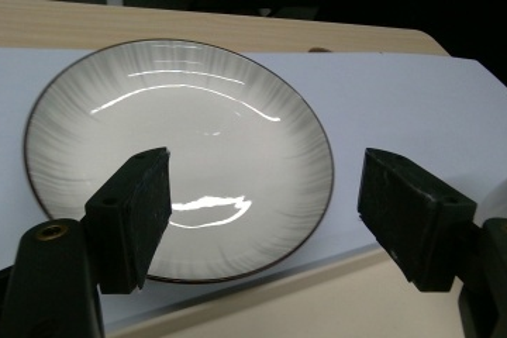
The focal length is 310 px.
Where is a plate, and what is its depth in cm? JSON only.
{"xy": [176, 95], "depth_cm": 23.3}
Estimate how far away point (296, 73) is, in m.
0.300
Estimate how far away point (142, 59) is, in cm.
22.4
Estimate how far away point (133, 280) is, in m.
0.073
